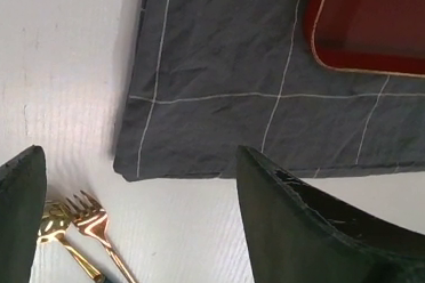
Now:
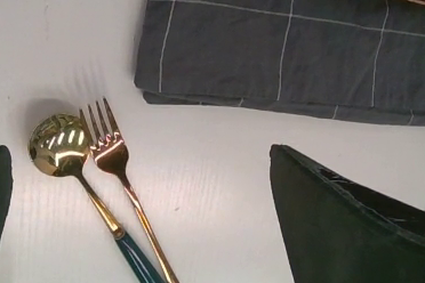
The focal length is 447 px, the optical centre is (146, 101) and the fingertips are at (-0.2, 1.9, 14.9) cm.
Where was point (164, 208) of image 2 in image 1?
[142, 254]
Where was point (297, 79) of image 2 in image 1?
[280, 151]
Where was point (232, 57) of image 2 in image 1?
[213, 140]
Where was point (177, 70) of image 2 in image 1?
[156, 156]
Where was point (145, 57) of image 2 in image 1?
[124, 148]
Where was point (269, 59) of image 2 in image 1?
[251, 137]
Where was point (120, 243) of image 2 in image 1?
out of view
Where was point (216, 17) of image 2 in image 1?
[198, 109]
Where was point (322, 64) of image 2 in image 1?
[308, 135]
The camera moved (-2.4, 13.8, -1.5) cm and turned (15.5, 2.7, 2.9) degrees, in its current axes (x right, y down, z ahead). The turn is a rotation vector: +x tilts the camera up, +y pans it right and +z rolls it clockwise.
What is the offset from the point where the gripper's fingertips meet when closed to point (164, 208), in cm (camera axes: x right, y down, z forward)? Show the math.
Same point in image 1: (142, 254)
Lens distortion: small
Without the rotation = (142, 254) rotated by (-15.5, -2.7, -2.9) degrees = (131, 408)
Parallax in y = 408 - 208 = 200 px
Pixels from centre = 408 - 101 = 307 px
Depth = (focal length × move down - pixels from centre × move ahead) / parallax = (447 × 13.8 - 307 × (-1.5)) / 200 = (6168.6 - (-460.5)) / 200 = 6629.1 / 200 = 33.1 cm
Right of the camera = (x - centre x) × depth / focal length = (164 - 146) × 33.1 / 447 = 1.3 cm
Down from the camera = (y - centre y) × depth / focal length = (208 - 101) × 33.1 / 447 = 7.9 cm
Offset = (right, down, depth) - fingertips = (1.3, 7.9, 33.1) - (-0.2, 1.9, 14.9) = (1.5, 6.0, 18.2) cm
Between the fingers? no
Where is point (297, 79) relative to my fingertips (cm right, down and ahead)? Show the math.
Same point in image 1: (280, 151)
Lens distortion: small
Without the rotation = (280, 151) rotated by (-15.5, -2.7, -2.9) degrees = (271, 272)
Parallax in y = 272 - 79 = 193 px
Pixels from centre = 272 - 101 = 171 px
Depth = (focal length × move down - pixels from centre × move ahead) / parallax = (447 × 13.8 - 171 × (-1.5)) / 193 = (6168.6 - (-256.5)) / 193 = 6425.1 / 193 = 33.3 cm
Right of the camera = (x - centre x) × depth / focal length = (297 - 146) × 33.3 / 447 = 11.2 cm
Down from the camera = (y - centre y) × depth / focal length = (79 - 101) × 33.3 / 447 = -1.6 cm
Offset = (right, down, depth) - fingertips = (11.2, -1.6, 33.3) - (-0.2, 1.9, 14.9) = (11.4, -3.5, 18.4) cm
Between the fingers? no
